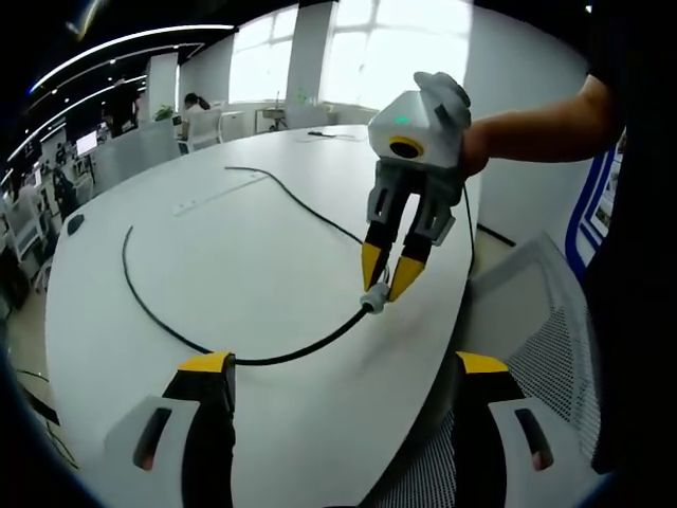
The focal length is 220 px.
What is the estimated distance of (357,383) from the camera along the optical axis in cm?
21.4

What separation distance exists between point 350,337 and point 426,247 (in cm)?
14.2

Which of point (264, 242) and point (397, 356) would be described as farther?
point (264, 242)

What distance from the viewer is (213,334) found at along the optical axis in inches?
9.03

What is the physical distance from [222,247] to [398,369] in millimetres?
335

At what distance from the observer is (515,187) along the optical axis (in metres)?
1.734

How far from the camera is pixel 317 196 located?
53.7 centimetres

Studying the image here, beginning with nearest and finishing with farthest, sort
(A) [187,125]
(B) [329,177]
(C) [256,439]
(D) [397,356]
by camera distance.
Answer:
(C) [256,439]
(D) [397,356]
(B) [329,177]
(A) [187,125]

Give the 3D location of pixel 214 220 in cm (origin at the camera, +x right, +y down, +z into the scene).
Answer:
(-26.9, -7.5, 41.1)

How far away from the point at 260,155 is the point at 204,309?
2.387 feet

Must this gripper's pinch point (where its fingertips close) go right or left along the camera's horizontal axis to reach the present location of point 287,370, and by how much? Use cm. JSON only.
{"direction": "left", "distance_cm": 6.4}

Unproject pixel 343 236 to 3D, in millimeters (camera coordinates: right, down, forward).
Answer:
(1, -38, 418)

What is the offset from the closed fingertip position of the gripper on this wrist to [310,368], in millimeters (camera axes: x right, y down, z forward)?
(-39, 64, 106)

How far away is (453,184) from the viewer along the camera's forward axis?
0.176m

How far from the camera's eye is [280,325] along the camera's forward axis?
0.849 ft

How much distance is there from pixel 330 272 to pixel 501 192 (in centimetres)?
238.3

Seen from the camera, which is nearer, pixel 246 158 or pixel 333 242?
pixel 333 242

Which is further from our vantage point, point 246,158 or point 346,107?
point 346,107

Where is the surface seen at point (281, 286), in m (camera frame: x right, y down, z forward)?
(-0.086, 0.042, 0.306)

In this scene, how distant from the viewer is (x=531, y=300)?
0.217 m

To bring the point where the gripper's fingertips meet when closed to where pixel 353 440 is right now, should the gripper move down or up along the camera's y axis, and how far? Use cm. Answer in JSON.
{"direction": "down", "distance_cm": 12.1}

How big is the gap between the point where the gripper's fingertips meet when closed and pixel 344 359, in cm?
13.4

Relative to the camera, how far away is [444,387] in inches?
8.66

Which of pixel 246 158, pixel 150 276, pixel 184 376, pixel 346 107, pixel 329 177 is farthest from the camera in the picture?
pixel 346 107

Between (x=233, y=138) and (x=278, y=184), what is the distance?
11.200 ft

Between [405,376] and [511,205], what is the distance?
2.466 meters

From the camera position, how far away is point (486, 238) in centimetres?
208.0
